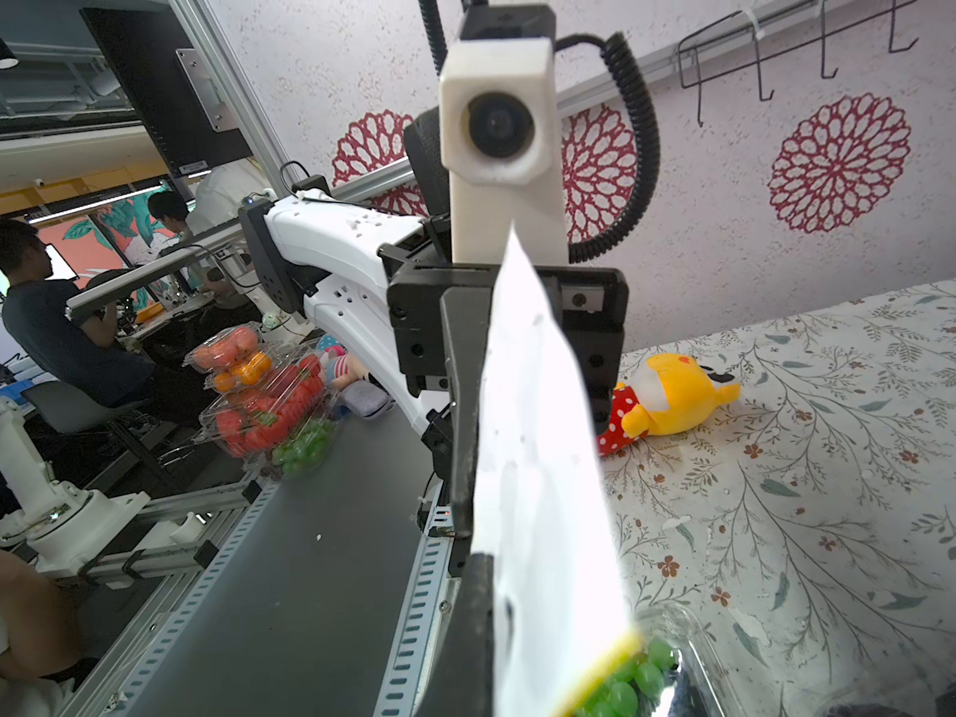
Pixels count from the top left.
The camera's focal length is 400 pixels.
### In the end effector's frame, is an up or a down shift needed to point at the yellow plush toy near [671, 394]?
Down

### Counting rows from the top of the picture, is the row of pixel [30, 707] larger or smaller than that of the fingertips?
Larger

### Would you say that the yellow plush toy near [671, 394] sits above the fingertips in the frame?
Yes

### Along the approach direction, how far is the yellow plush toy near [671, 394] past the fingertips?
Around 327 mm

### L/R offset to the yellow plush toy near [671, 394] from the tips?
Right: 200 mm

